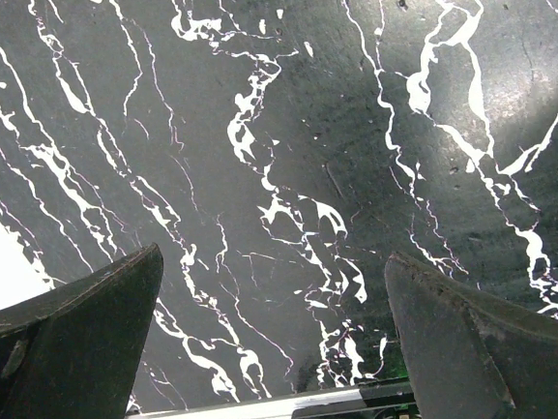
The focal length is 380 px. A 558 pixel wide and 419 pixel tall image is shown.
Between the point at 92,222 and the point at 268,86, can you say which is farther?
the point at 92,222

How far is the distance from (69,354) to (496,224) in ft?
0.712

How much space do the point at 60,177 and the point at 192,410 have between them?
246mm

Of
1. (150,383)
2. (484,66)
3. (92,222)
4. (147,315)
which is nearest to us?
(147,315)

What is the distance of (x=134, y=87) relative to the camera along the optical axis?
0.244m

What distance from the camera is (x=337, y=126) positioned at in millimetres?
219

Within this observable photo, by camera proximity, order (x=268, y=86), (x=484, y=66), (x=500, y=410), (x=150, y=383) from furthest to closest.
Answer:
(x=150, y=383), (x=268, y=86), (x=484, y=66), (x=500, y=410)

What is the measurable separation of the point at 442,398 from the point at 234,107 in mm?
187

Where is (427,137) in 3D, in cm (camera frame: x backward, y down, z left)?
(-20.7, -3.9, -8.2)

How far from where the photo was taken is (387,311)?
25.8 cm

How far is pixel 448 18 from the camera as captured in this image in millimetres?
183

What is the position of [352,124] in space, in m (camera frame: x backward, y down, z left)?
(-0.216, -0.048, -0.042)

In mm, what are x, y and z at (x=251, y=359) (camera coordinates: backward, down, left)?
(-313, 124, 22)

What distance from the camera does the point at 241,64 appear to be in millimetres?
220

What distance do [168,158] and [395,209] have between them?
0.152 meters

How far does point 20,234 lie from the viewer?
1.088 ft

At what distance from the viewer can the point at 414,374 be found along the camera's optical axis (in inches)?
4.62

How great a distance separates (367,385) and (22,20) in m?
0.354

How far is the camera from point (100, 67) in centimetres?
24.5

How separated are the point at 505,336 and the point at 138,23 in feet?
0.799

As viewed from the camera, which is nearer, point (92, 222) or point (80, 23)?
point (80, 23)

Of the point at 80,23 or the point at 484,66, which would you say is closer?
the point at 484,66

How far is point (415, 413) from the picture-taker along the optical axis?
0.273 m
